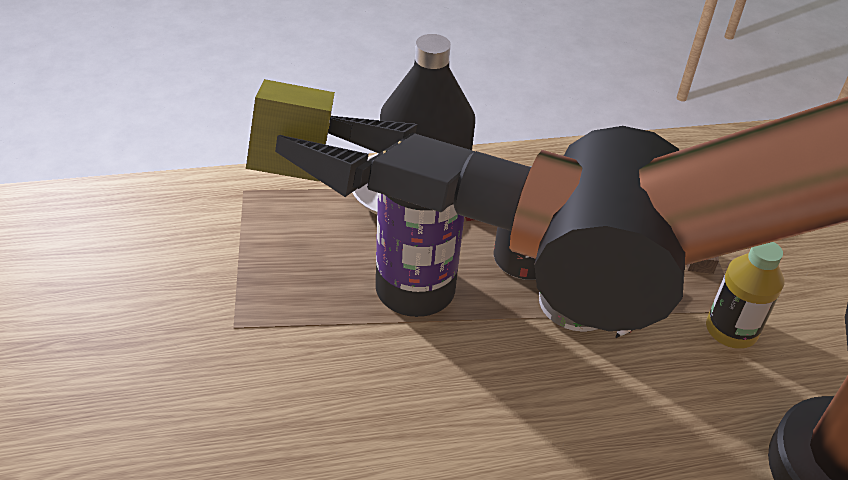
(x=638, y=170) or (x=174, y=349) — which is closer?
(x=638, y=170)

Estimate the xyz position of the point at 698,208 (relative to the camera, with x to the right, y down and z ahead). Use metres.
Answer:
(0.186, -0.021, 0.633)

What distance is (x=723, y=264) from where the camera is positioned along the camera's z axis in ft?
3.52

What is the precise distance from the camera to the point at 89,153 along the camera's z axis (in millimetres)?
2241

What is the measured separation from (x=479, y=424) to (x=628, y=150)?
34.1 centimetres

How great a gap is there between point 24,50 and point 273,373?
1957 mm

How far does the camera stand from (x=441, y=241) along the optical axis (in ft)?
3.01

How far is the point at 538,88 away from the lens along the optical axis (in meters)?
2.53

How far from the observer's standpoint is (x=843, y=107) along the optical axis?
1.986 ft

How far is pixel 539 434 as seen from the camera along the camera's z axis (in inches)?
35.29

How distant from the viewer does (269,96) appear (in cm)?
72.7

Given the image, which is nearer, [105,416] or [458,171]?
[458,171]

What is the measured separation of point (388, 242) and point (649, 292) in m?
0.34

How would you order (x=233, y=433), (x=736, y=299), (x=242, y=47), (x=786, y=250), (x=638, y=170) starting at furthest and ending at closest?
(x=242, y=47) → (x=786, y=250) → (x=736, y=299) → (x=233, y=433) → (x=638, y=170)

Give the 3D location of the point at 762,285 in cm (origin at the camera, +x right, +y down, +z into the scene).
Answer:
(33.5, 4.5, 92.3)

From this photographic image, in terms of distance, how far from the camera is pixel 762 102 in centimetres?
254.4

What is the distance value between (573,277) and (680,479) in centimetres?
31.4
